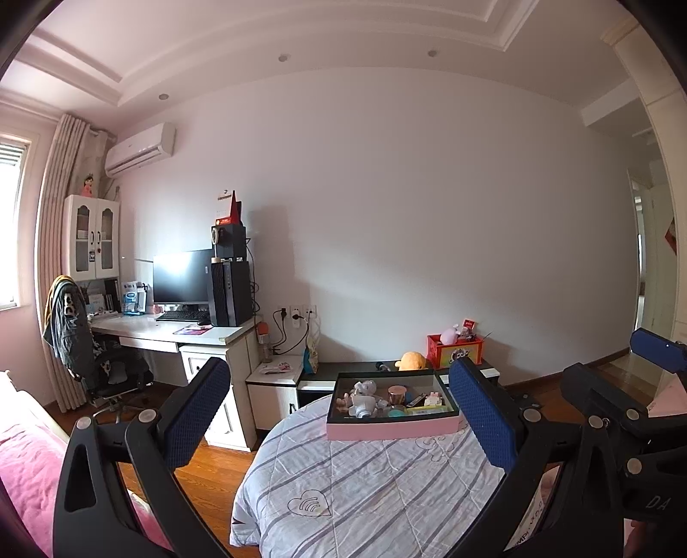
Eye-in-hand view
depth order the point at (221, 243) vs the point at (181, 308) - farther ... the point at (181, 308)
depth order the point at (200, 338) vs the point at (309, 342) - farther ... the point at (309, 342)
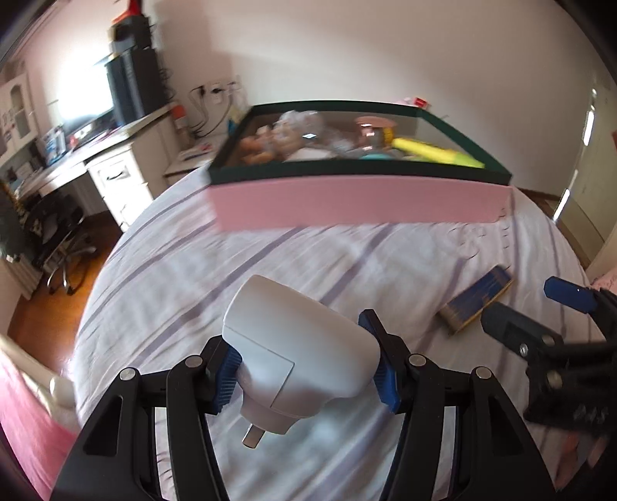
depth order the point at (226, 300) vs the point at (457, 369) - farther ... the point at (226, 300)
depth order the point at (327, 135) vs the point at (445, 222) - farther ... the point at (327, 135)
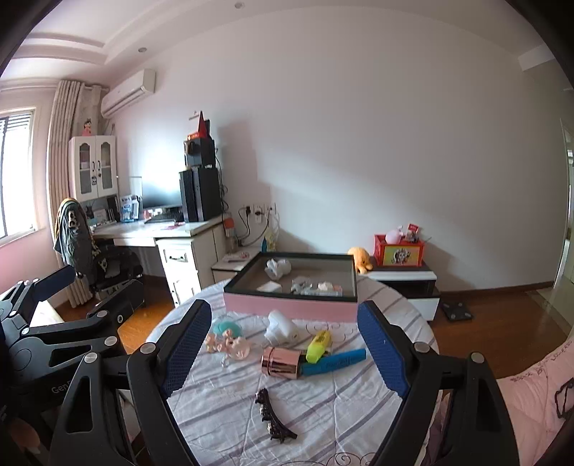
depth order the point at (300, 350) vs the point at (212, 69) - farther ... the point at (212, 69)
